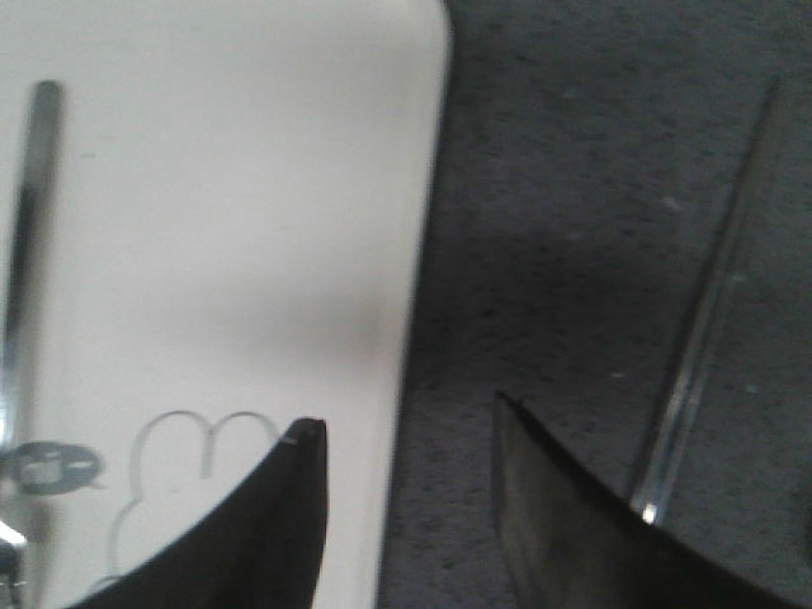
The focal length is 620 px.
- how much the gripper must go left-right, up-down and front-back for touching the white plate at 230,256?
- Left: 0.063 m; up: 0.006 m; forward: 0.107 m.
- Which direction, left or right, aligns the end effector with the thin shiny utensil handle at 43,121?
- Left.
- I'm the arm. In my wrist camera, how far is the thin shiny utensil handle at 43,121 above or below where I'm pointing?
- Up: 0.050 m.
- Teleop check — nudging the hand 0.15 m forward, would it still be short of the thin shiny utensil handle at 43,121? Answer yes or no.
- No.
